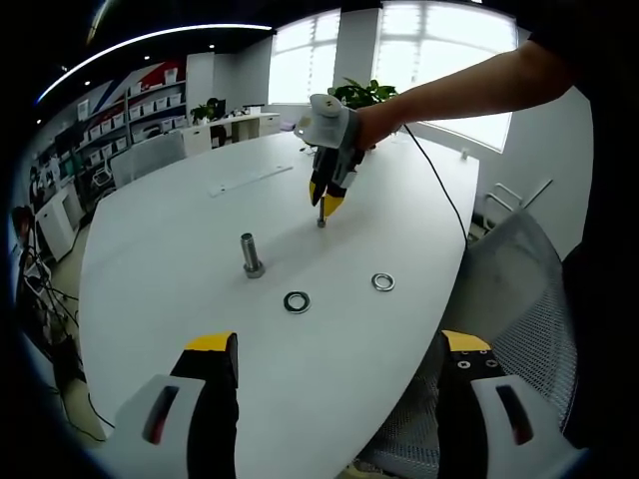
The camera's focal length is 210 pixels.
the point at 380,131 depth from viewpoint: 27 centimeters
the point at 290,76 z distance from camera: 273 centimeters
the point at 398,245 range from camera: 38 centimeters
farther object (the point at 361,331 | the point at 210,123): The point at 210,123
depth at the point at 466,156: 136 centimeters
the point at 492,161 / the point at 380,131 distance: 235 centimeters
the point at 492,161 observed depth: 169 centimeters
